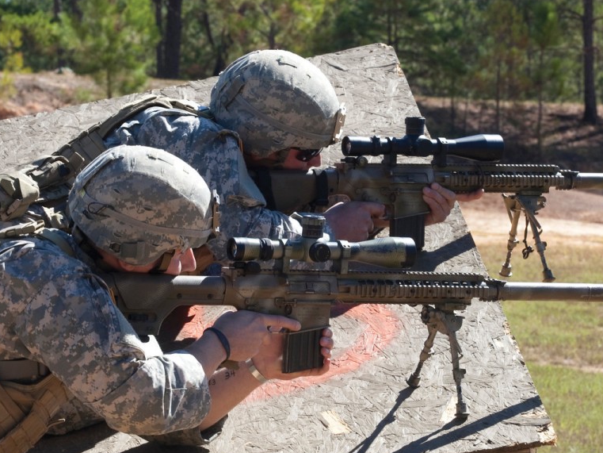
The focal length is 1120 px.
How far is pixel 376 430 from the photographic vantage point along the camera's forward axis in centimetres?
453

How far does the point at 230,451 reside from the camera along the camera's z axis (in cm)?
433

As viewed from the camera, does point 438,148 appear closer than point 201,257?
No

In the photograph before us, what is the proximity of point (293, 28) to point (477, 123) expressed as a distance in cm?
709

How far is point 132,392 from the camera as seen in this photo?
3360 mm

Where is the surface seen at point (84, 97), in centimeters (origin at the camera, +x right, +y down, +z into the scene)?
(-526, -311, 2696)

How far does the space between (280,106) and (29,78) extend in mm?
25973

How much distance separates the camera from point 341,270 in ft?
13.6

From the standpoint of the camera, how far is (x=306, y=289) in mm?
4052

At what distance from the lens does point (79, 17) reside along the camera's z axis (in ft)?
114

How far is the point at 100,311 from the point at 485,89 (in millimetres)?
27999

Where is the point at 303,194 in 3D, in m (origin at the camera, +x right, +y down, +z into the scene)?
(0.01, -0.15, 5.30)

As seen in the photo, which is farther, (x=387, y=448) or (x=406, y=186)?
(x=406, y=186)

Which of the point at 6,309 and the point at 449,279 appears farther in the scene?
the point at 449,279

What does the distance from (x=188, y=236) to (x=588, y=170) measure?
26660 mm

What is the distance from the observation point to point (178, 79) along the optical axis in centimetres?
3458

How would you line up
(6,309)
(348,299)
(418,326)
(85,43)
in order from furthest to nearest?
(85,43) → (418,326) → (348,299) → (6,309)

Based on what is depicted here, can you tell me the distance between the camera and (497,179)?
225 inches

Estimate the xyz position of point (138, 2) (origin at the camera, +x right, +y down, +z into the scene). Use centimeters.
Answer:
(-388, -531, 2643)

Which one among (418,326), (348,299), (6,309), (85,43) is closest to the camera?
(6,309)

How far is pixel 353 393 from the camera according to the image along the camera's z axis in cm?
484

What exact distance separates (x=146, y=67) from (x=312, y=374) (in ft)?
119

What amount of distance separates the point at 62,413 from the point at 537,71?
1084 inches
